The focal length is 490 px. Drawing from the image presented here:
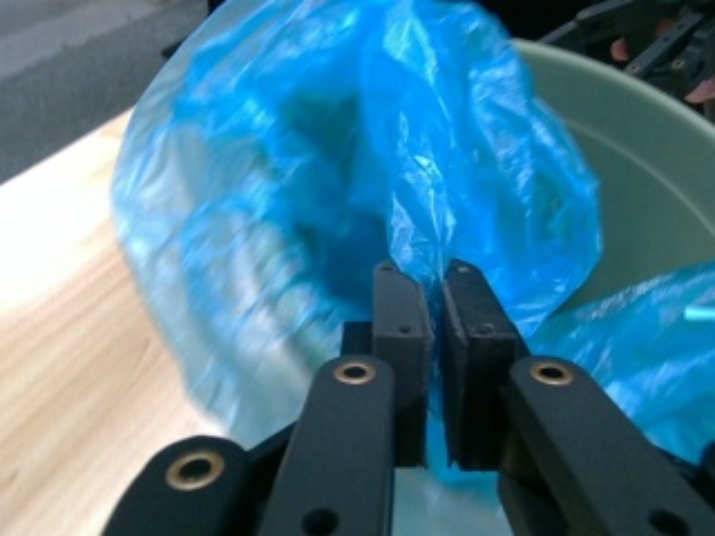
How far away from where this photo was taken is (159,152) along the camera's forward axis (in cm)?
16.5

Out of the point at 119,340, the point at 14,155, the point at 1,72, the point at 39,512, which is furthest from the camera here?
the point at 1,72

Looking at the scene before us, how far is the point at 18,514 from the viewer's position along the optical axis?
0.876 feet

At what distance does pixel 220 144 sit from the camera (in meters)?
0.156

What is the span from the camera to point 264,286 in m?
0.133

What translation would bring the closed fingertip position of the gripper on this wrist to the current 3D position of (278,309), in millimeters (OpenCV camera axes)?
(-35, 3, 10)

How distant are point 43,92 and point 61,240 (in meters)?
1.364

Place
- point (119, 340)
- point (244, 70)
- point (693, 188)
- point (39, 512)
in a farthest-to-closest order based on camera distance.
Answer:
point (119, 340), point (39, 512), point (693, 188), point (244, 70)

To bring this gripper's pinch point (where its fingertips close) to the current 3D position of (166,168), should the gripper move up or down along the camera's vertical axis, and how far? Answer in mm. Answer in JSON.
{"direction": "up", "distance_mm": 40}

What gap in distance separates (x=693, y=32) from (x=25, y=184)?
0.476 m

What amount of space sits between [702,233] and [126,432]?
1.093ft

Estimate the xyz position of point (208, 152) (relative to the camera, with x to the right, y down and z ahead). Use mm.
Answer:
(-47, -37, 157)

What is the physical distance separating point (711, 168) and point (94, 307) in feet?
1.228

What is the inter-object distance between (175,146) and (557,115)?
0.191m

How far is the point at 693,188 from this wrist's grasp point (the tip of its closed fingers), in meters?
0.188

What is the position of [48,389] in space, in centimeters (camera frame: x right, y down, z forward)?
(-19.1, 7.5, 30.7)

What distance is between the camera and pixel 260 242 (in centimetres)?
14.6

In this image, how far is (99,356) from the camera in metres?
0.322

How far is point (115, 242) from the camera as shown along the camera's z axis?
375mm

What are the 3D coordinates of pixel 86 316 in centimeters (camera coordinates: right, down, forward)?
(-18.4, 3.3, 33.7)

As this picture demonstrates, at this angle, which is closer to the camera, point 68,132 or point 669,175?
point 669,175

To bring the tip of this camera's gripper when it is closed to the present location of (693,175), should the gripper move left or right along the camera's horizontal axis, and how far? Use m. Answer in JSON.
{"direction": "right", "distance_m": 0.145}

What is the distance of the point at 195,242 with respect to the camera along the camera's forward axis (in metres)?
0.145

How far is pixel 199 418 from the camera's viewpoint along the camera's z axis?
307 millimetres

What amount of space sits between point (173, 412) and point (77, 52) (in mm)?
1672

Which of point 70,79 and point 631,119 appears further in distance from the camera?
point 70,79

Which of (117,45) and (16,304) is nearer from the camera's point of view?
(16,304)
